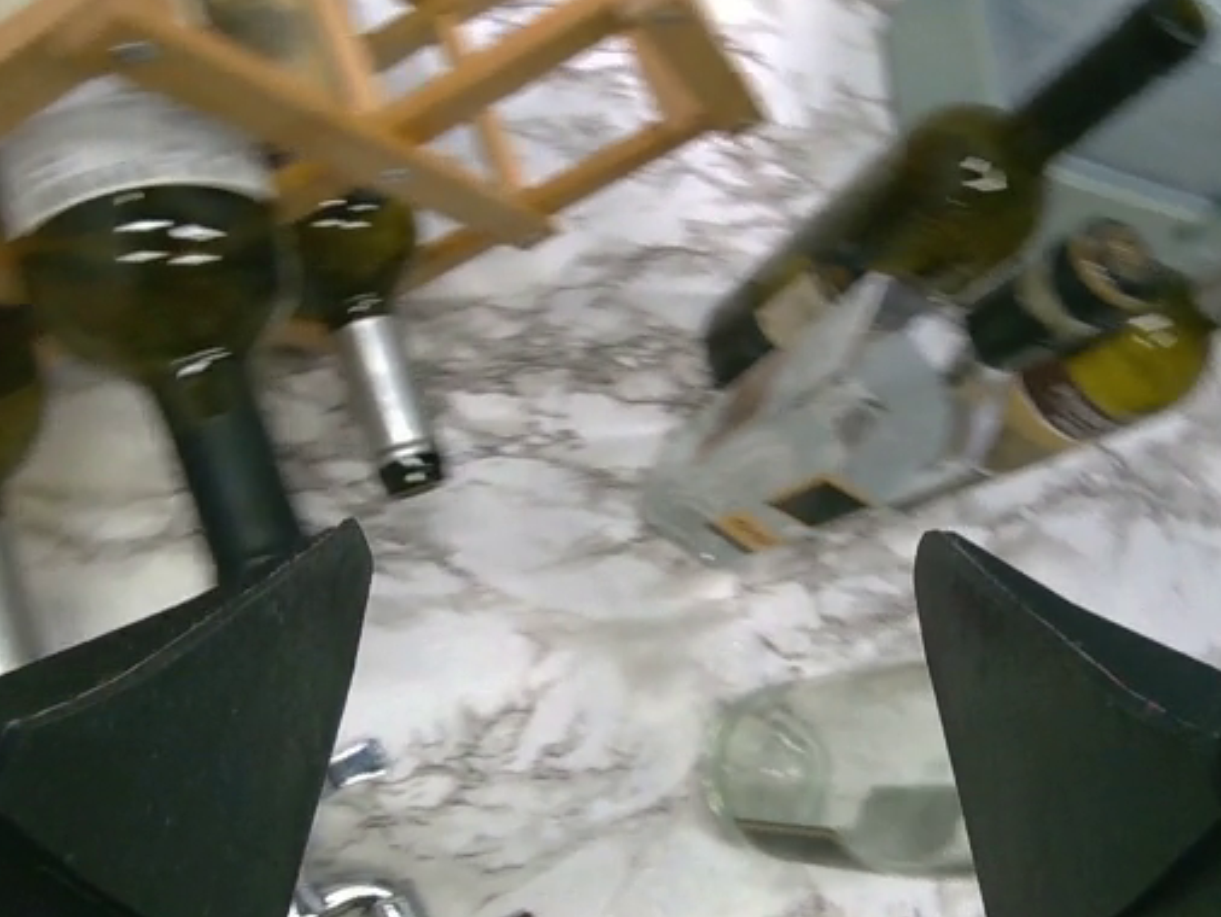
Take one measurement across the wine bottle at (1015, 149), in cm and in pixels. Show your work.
Actual size: about 22.6 cm
Endpoints: (777, 347), (1195, 1)
Size in pixels = sqrt((1195 - 777)^2 + (347 - 1)^2) = 543 px
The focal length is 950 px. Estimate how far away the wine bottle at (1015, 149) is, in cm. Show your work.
Depth = focal length * actual size / size in pixels = 950 * 22.6 / 543 = 39.5 cm
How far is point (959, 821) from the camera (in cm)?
35.1
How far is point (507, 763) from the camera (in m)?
0.425
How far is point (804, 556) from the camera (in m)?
0.527
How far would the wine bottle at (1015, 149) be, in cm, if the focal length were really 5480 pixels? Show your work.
Depth = focal length * actual size / size in pixels = 5480 * 22.6 / 543 = 228.1 cm
